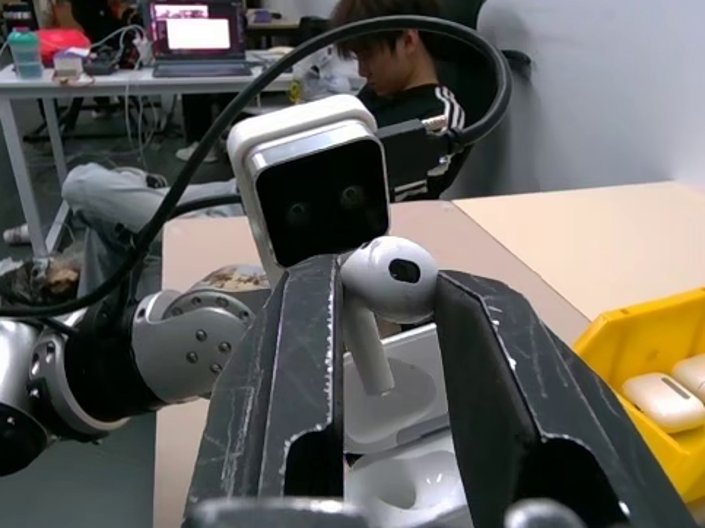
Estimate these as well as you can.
For pixel 688,385 versus pixel 603,422, the deeper object is pixel 688,385.
For pixel 364,360 versus pixel 272,397, the deeper object is pixel 364,360.
For pixel 583,432 versus pixel 121,327, the deeper object is pixel 121,327.
